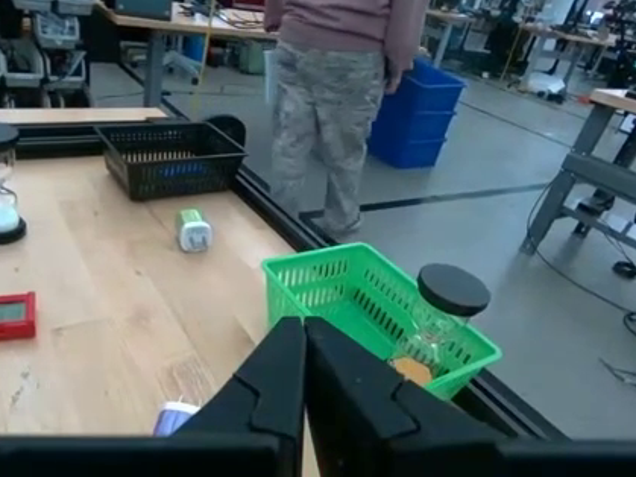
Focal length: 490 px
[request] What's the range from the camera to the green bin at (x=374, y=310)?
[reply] around 0.436m
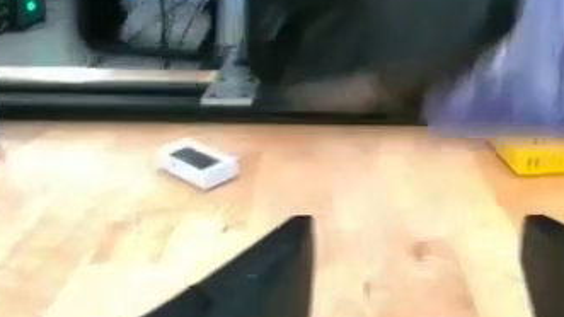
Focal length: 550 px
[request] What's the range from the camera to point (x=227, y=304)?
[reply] around 0.071m
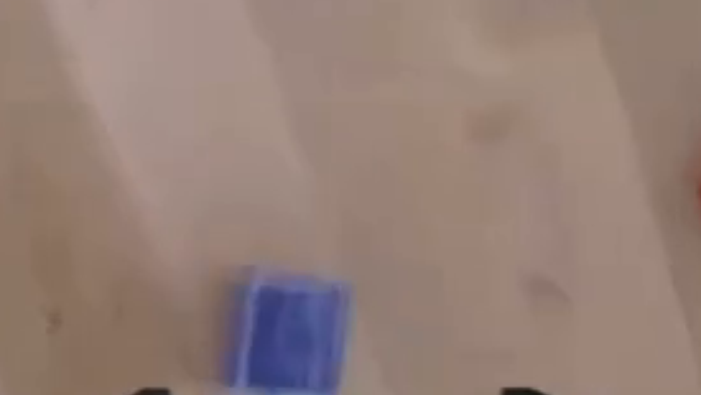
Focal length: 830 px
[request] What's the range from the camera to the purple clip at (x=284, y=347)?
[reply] around 0.218m
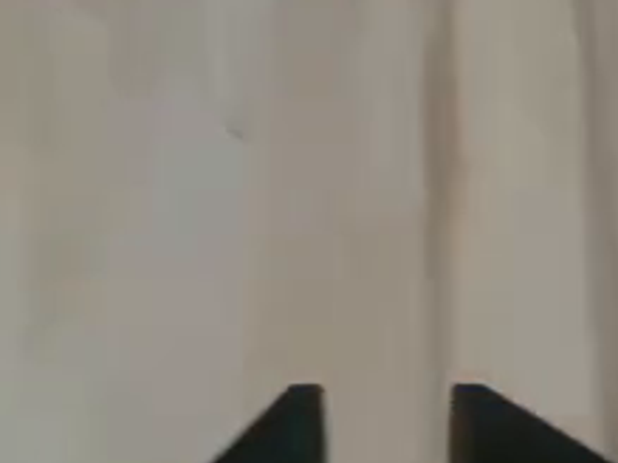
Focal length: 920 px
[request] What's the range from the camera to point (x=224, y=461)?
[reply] around 0.082m
